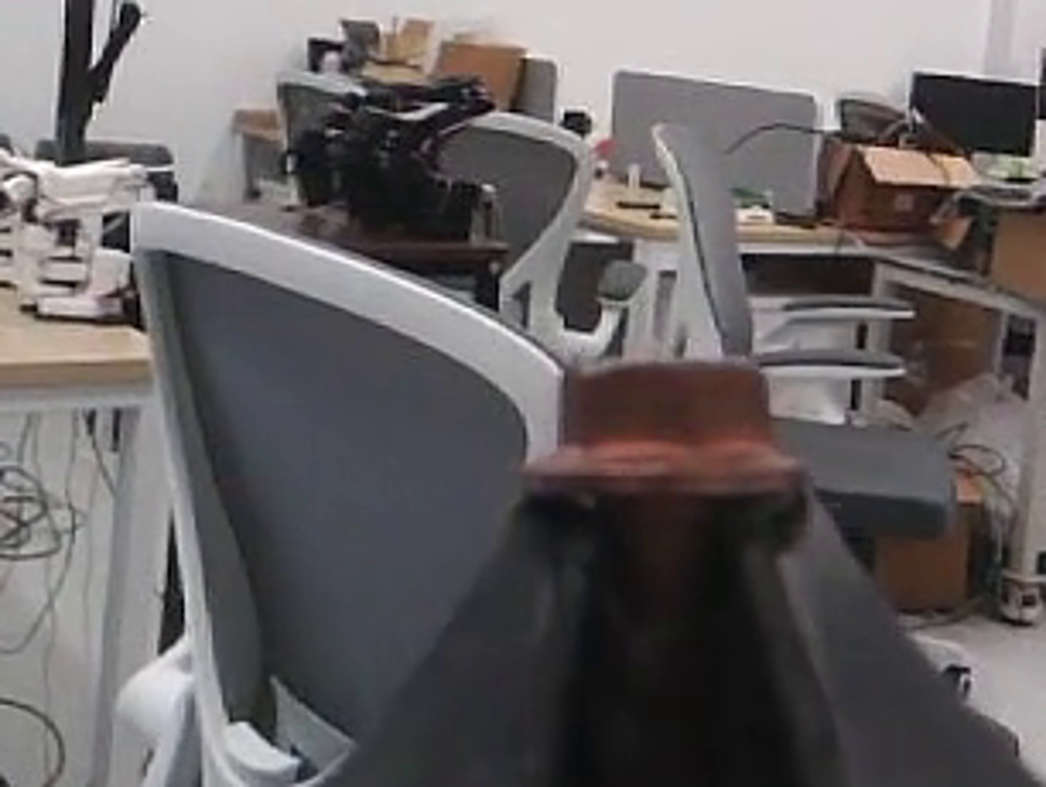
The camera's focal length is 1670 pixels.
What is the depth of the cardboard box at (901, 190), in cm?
360.4
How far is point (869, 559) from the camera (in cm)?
320.9
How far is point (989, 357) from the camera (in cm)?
362.0
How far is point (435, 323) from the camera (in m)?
1.013
